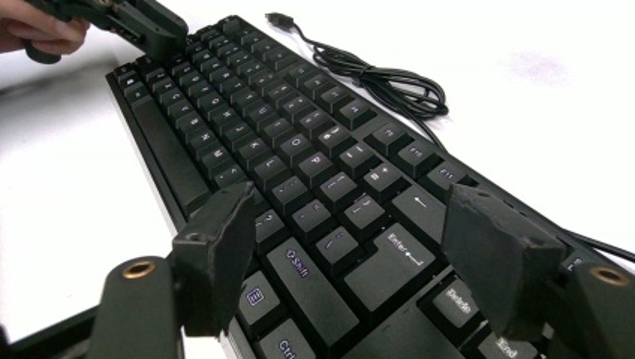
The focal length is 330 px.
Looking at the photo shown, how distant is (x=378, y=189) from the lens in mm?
149

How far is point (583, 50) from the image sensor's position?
0.762ft

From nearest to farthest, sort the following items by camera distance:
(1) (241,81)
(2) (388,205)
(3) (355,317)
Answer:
(3) (355,317) → (2) (388,205) → (1) (241,81)

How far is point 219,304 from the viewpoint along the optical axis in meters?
0.070

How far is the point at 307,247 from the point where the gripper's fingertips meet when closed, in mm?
40

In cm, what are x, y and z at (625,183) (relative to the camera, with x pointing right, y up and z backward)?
(15.0, -0.2, -15.7)

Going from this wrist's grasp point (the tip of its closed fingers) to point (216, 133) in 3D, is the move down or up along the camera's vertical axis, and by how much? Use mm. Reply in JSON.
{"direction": "up", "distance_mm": 35}

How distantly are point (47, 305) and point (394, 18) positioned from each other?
1.063ft

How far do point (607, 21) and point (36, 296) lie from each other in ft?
1.371

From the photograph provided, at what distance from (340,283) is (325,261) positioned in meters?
0.011

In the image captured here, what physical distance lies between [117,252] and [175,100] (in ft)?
0.353

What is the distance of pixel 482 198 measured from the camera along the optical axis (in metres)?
0.083

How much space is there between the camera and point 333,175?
0.540 feet

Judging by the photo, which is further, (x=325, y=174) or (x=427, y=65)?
(x=427, y=65)

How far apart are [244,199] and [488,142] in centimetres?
15.6

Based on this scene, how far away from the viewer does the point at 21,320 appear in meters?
0.155

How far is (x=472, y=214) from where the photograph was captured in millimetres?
79

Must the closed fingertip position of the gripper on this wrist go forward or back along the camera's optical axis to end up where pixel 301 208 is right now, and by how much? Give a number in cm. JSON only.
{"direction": "forward", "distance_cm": 4.3}

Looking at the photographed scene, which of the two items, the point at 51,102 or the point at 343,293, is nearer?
the point at 343,293

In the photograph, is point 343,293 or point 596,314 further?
point 343,293

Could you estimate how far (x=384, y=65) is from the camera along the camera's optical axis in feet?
0.825

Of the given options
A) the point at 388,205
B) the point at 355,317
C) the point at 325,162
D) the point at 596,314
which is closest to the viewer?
the point at 596,314

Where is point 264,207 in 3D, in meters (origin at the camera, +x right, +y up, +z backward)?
(-0.025, -0.013, -0.155)

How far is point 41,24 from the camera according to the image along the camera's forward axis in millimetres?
222

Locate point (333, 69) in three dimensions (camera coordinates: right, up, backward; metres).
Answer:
(0.012, 0.082, -0.243)

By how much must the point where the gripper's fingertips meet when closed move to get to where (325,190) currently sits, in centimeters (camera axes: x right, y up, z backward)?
(-0.5, 0.1, -4.1)

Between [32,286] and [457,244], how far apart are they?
0.204 m
